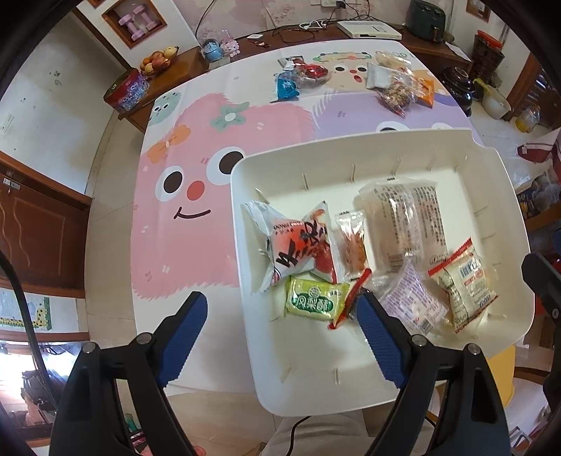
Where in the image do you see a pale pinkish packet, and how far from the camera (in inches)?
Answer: column 414, row 302, 6.5 in
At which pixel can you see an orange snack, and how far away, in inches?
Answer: column 352, row 242, 8.6 in
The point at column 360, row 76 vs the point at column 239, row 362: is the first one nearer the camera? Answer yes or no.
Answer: No
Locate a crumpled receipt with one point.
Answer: Not found
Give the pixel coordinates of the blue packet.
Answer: column 286, row 86
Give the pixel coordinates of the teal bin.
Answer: Can't see any teal bin
